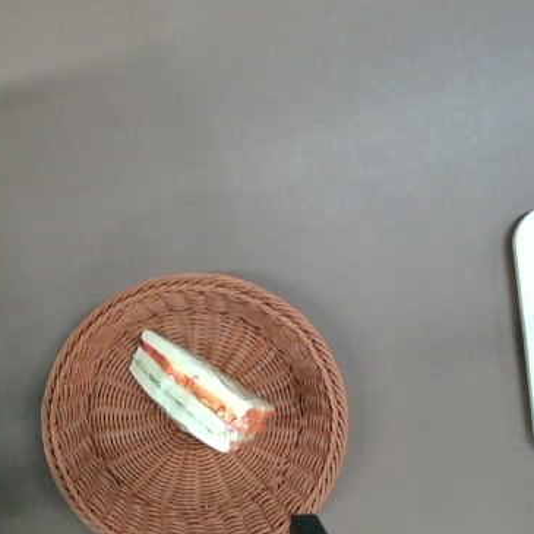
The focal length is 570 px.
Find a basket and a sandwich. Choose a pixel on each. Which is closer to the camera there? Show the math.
Basket: at (168, 518), depth ≈ 59.1 cm
Sandwich: at (199, 389), depth ≈ 49.6 cm
Comparison: 49.6 < 59.1
Closer: sandwich
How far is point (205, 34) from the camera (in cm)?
54.5
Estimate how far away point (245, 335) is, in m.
0.571
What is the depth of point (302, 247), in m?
0.574
